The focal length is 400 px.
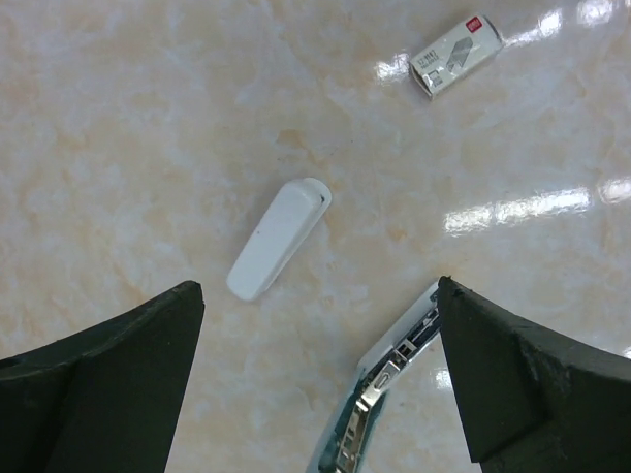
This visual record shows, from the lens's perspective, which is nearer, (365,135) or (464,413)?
(464,413)

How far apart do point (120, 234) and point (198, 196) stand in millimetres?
87

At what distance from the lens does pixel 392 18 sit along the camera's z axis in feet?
0.97

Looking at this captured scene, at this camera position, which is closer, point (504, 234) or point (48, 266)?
point (504, 234)

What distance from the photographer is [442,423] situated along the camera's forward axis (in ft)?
1.06

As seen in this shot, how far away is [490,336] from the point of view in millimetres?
100

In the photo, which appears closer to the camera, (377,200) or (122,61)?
(377,200)

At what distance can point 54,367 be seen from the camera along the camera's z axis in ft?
0.24

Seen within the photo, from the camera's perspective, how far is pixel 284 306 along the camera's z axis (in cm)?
34.1

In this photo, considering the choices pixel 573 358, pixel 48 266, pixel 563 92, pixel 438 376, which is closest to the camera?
pixel 573 358

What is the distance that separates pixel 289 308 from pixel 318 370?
5.8 centimetres

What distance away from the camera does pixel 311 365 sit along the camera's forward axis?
0.34 meters

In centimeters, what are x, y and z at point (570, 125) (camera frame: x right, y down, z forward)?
(17.8, -7.8, 28.0)

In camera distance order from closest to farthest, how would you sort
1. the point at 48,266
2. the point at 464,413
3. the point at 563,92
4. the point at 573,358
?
the point at 573,358, the point at 464,413, the point at 563,92, the point at 48,266

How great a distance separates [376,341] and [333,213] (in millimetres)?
110

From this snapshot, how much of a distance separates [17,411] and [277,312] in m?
0.28

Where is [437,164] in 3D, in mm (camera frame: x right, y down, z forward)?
(91, -54, 302)

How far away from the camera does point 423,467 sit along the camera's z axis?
0.33m

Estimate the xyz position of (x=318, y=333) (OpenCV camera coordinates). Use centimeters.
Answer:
(0.2, 8.1, 33.7)

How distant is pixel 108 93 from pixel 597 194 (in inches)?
15.67

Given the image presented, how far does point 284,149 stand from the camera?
325 mm

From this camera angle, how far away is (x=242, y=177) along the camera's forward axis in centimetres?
33.5

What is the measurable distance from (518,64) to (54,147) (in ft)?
1.30
